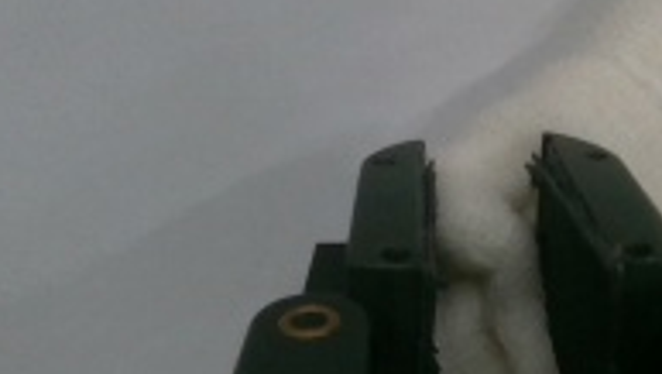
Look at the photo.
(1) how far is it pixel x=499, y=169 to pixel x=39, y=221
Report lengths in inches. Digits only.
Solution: 3
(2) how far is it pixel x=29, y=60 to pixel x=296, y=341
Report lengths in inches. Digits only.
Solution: 3
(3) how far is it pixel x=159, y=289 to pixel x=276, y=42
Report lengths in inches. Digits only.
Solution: 2
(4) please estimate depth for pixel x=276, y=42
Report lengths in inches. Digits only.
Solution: 5
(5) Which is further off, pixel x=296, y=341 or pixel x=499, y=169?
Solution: pixel x=499, y=169
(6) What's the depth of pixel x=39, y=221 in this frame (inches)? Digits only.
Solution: 4
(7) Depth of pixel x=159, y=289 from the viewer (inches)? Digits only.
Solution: 4
